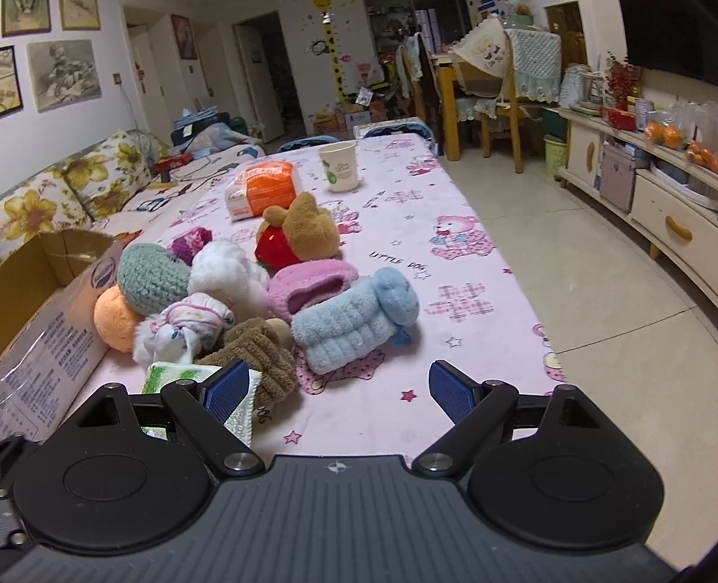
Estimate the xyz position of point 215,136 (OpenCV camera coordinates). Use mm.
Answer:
(-680, -804, 1611)

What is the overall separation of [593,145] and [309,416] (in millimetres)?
1449

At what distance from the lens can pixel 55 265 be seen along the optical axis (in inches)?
12.60

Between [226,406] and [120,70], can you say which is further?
[120,70]

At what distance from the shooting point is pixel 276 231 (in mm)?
303

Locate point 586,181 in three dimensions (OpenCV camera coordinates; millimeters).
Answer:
(1042, -431, 1081)

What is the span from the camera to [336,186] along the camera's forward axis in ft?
1.51

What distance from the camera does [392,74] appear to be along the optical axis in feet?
10.30

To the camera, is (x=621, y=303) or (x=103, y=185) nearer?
(x=621, y=303)

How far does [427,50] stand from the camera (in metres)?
1.55

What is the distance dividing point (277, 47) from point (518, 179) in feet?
12.38

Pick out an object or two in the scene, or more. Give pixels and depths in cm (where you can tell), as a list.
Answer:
- pink tablecloth (471, 251): 26.6 cm
- open cardboard box (54, 287)
- light blue fleece roll (355, 319): 18.5 cm
- sofa (67, 189): 91.9 cm
- pink hat (314, 287)
- striped cloth (180, 377)

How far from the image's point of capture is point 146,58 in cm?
195.1

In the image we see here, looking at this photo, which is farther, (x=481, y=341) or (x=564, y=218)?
(x=564, y=218)

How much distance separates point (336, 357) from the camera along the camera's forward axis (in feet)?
0.60

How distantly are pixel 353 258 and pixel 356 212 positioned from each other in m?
0.11

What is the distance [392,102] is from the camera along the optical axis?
3380 mm

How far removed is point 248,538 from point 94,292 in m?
0.29
